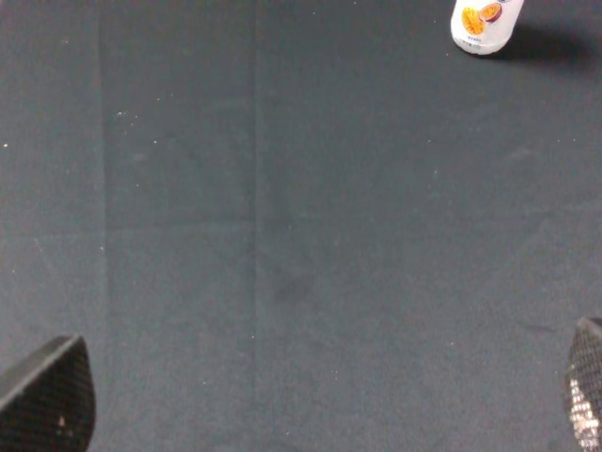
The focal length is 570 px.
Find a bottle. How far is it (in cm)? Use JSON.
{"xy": [483, 24], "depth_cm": 44.5}
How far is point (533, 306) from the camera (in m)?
0.361
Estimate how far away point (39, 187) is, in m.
0.406
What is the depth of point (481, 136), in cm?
43.1
